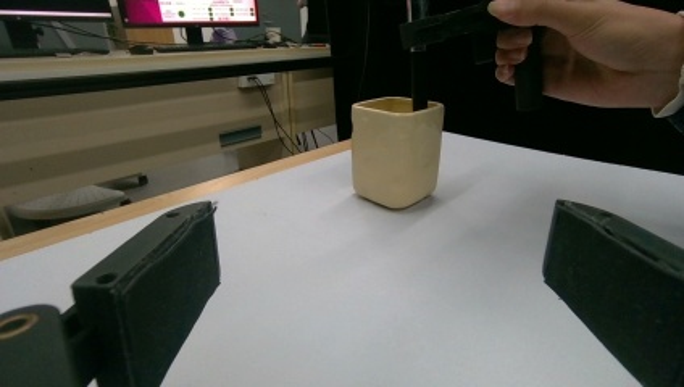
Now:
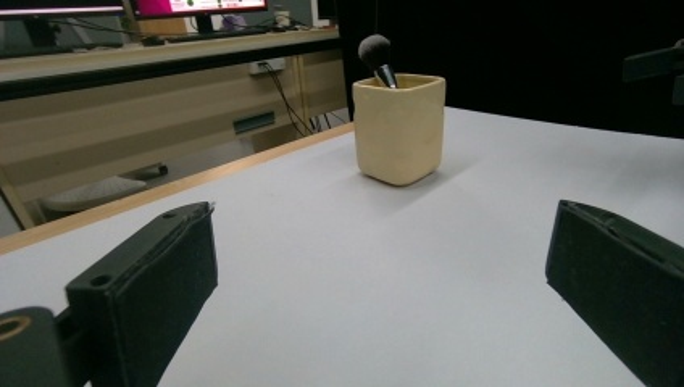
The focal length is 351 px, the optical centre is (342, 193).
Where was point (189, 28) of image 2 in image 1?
[178, 39]
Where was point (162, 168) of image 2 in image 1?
[141, 178]
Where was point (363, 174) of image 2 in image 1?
[359, 196]
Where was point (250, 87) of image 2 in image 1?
[238, 101]
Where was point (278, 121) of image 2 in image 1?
[264, 136]
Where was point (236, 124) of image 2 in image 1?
[222, 137]
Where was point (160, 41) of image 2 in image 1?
[148, 50]
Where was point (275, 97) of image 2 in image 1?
[262, 112]
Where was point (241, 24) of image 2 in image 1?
[231, 38]
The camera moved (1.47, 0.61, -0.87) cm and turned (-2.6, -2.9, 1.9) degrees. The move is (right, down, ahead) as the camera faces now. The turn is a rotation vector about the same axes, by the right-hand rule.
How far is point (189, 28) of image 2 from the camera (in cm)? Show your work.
Match in image 1: (178, 39)
Lens distortion: small
With the camera's turn undone = (178, 39) rotated by (2.6, 2.9, -1.9) degrees = (191, 29)
Parallax in x = 191 - 189 = 2 px, too small to triangulate
Estimated depth ~ 179.7 cm
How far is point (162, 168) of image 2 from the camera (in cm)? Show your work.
Match in image 1: (141, 178)
Lens distortion: small
With the camera's turn undone = (141, 178) rotated by (2.6, 2.9, -1.9) degrees = (163, 169)
Parallax in x = 163 - 162 = 1 px, too small to triangulate
Estimated depth ~ 209.7 cm
